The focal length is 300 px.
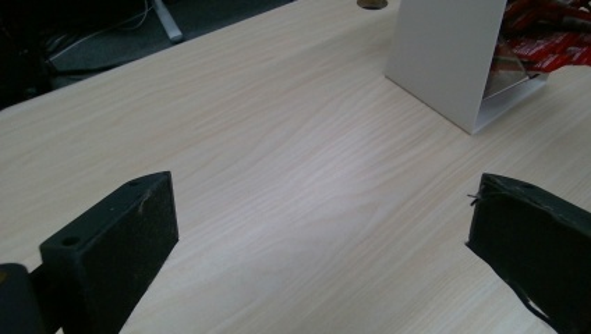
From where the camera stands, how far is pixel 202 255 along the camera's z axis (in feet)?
0.813

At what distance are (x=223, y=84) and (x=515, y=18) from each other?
0.994 ft

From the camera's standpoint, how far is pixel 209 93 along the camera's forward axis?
1.214 feet

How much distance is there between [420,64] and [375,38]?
131 mm

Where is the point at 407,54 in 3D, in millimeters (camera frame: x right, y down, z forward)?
(122, -123, 328)

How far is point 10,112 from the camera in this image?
36.7 centimetres

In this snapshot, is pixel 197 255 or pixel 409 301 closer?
pixel 409 301

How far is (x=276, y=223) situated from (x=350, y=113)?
6.06 inches

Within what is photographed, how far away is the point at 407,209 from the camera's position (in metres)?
0.265

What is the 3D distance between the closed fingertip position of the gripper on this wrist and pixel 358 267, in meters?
0.147

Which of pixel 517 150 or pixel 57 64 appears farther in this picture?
pixel 57 64

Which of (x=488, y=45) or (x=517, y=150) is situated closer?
(x=488, y=45)

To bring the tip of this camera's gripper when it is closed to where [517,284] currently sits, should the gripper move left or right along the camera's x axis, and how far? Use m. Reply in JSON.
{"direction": "right", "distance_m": 0.046}

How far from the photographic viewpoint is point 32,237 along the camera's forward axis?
265mm

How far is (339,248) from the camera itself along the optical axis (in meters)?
0.246

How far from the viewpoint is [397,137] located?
0.315m

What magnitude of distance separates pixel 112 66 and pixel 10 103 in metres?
0.444

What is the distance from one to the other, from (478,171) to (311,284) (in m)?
0.190

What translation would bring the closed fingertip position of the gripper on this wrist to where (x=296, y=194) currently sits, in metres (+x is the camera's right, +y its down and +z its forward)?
(-0.009, 0.017, 0.165)

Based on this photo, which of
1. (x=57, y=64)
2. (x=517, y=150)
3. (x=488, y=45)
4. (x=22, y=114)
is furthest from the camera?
(x=57, y=64)

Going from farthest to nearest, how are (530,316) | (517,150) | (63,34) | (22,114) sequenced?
(63,34) > (22,114) > (517,150) > (530,316)

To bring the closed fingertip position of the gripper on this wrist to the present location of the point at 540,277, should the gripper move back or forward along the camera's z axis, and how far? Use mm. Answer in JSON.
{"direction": "back", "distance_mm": 44}

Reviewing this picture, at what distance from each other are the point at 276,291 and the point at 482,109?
286 mm

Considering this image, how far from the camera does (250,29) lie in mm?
457

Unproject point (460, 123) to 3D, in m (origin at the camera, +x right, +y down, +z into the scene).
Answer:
(0.173, -0.046, 0.315)

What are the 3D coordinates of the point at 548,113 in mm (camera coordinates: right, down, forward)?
(275, -59, 327)

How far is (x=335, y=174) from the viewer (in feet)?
0.953
